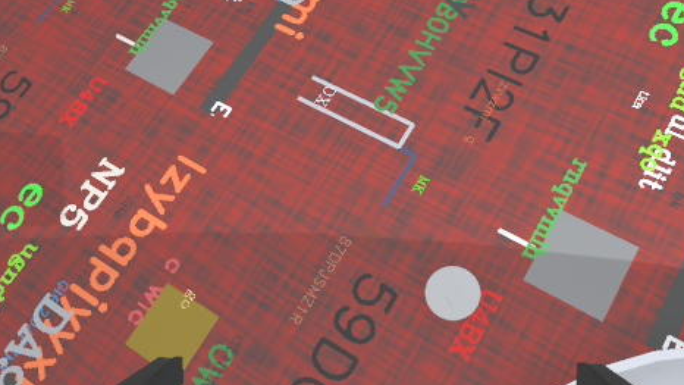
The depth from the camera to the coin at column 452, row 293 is 24 centimetres.
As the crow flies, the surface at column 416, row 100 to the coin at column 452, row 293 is 9 centimetres.
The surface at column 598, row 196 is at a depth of 25 centimetres.
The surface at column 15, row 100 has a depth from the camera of 33 centimetres.
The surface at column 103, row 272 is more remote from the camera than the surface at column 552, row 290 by 4 centimetres.
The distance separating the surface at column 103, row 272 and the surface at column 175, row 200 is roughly 5 centimetres.
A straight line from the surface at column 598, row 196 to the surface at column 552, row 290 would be 5 centimetres long.
